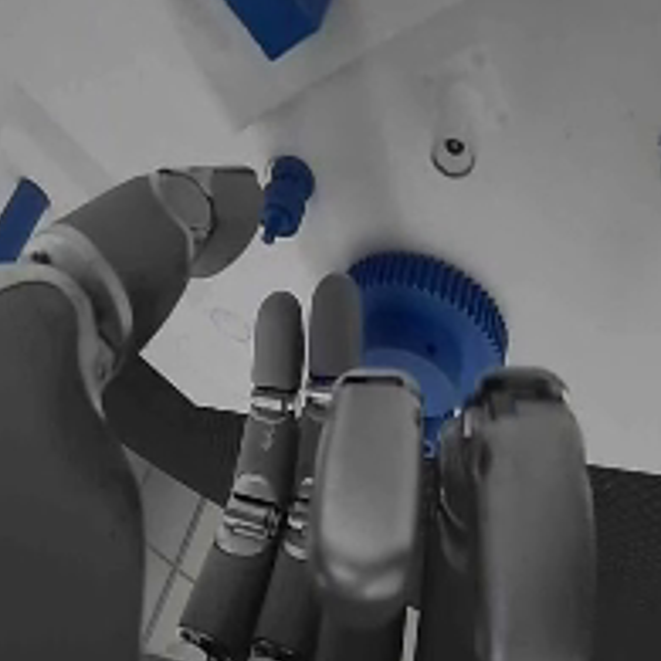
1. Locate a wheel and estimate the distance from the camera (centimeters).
(428,313), 14 cm
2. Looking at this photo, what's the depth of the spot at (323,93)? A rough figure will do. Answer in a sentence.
In camera coordinates, the spot at (323,93) has a depth of 11 cm.
